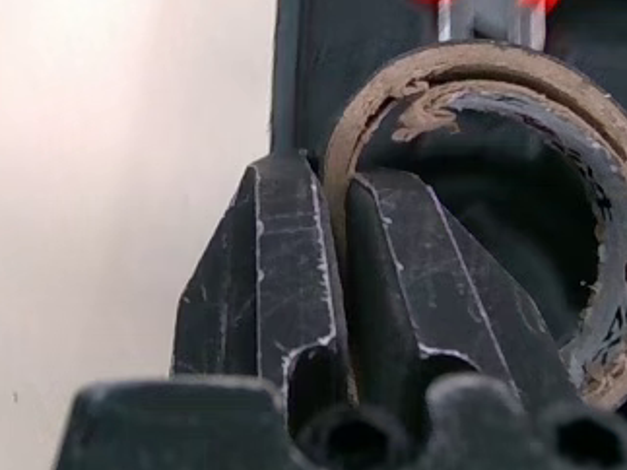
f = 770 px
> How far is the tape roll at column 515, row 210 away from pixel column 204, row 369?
I'd say 2.5 inches.
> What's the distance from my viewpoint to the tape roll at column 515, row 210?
It's about 4.4 inches away.
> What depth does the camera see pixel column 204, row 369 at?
The camera is 2.5 inches from pixel column 204, row 369.
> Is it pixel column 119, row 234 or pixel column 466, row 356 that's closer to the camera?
It looks like pixel column 466, row 356 is nearer.
